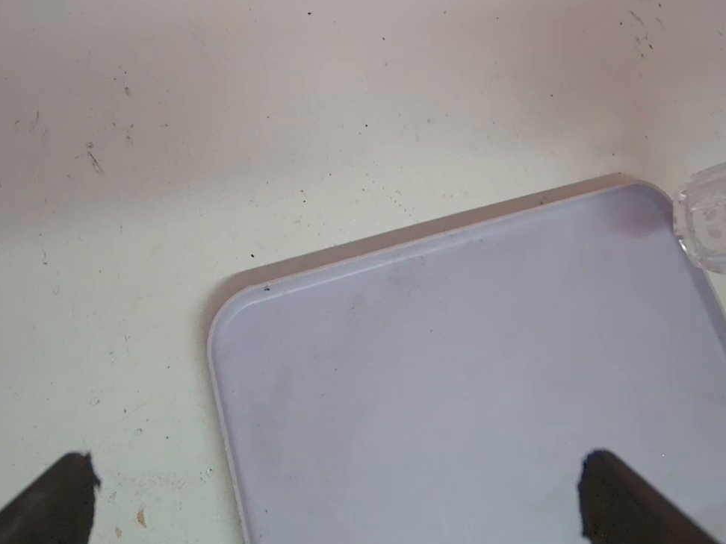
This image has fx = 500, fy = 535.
closer to camera: the spot at (364, 189) or the spot at (595, 66)?
spot at (364, 189)
closer to camera: the spot at (685, 496) or the table @ (4, 109)?
table @ (4, 109)
closer to camera: the spot at (7, 80) or the spot at (566, 416)?
spot at (7, 80)
